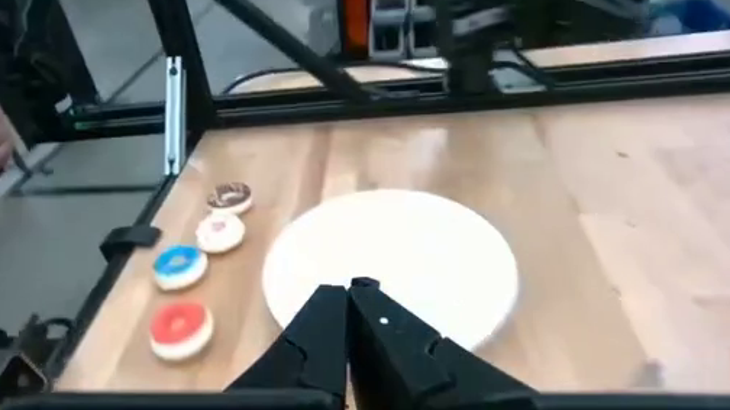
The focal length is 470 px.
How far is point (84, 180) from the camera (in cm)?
231.1
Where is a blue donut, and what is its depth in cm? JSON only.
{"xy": [175, 261], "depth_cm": 41.9}
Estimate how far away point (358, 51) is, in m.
2.211
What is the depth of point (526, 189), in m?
0.442
